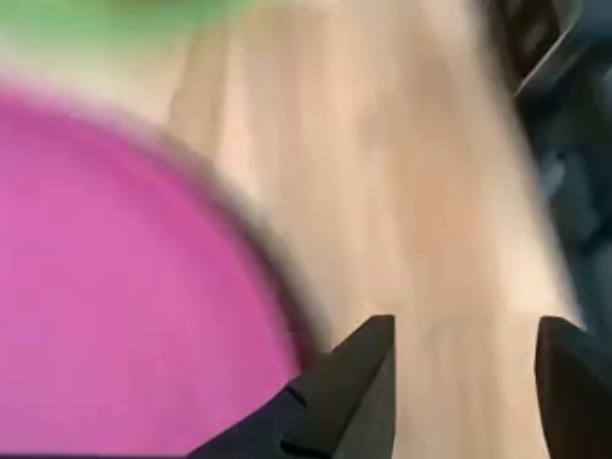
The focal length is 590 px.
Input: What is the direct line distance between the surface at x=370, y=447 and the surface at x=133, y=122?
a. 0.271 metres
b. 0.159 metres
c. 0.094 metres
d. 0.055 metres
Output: b
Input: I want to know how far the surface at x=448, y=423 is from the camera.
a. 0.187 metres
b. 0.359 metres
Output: a
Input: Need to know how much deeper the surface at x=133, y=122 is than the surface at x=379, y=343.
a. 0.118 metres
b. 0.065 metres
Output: a
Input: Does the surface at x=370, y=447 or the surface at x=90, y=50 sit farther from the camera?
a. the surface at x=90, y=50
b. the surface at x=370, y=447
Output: a
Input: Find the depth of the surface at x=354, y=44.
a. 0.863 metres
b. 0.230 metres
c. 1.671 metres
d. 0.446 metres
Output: b
